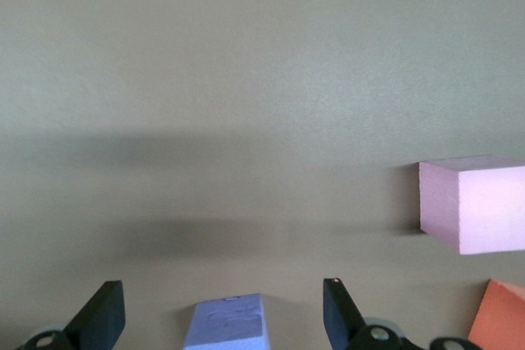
<question>If a pointer landed on the purple block seen at (227,339) when it was meant for the orange block seen at (499,312), which direction would correct it, left or right?
[1] right [2] left</question>
<answer>1</answer>
<question>Would choosing the orange block seen at (499,312) be an error if the request was for whichever of the orange block seen at (499,312) and the purple block seen at (227,339) is further right in the image?
[1] yes [2] no</question>
<answer>2</answer>
<question>If the gripper's shell got scuffed by the pink block seen at (472,216), which side, left or right in the camera's view, would the scuff most likely be on?
[1] right [2] left</question>
<answer>1</answer>
